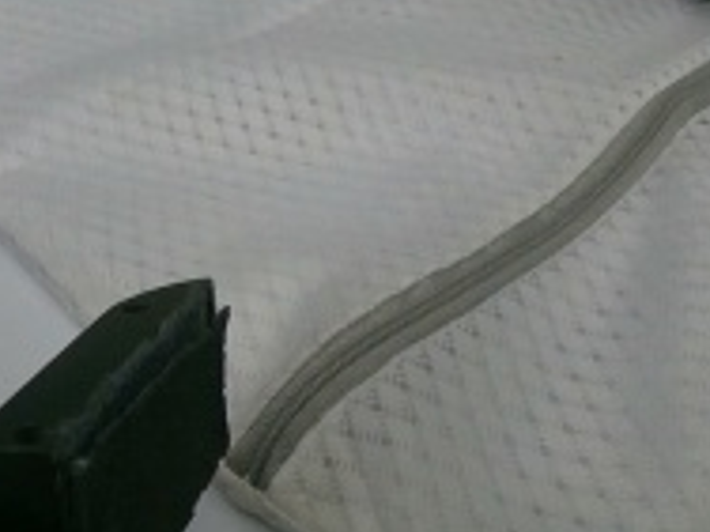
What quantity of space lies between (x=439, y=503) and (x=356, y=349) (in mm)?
39

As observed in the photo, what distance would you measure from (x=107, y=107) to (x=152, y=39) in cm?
3.1

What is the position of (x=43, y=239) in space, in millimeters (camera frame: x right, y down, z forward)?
(-73, -6, 206)

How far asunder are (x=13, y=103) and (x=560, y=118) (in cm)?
15.1

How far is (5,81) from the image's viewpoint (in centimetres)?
24.7

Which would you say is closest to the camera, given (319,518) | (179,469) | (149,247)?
(179,469)

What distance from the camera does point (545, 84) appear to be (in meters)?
0.224

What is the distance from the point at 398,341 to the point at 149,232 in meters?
0.069

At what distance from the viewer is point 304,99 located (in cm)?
23.1

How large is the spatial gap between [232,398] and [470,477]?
5.2cm

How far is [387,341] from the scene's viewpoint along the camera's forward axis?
0.178m

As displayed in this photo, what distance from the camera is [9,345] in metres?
0.186

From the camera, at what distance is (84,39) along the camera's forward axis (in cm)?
25.6

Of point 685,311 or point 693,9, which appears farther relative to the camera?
point 693,9

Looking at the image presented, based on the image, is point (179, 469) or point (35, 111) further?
point (35, 111)

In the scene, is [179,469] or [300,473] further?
[300,473]

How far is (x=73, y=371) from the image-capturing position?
7.9cm

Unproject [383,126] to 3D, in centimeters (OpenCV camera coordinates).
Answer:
(0.8, -3.7, 22.2)

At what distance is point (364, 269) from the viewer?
19.2 centimetres

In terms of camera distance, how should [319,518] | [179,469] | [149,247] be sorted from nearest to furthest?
1. [179,469]
2. [319,518]
3. [149,247]

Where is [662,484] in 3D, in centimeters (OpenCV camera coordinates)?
(5.9, 4.2, 15.1)

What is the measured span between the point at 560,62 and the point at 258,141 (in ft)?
0.290

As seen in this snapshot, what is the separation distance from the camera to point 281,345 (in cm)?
18.0
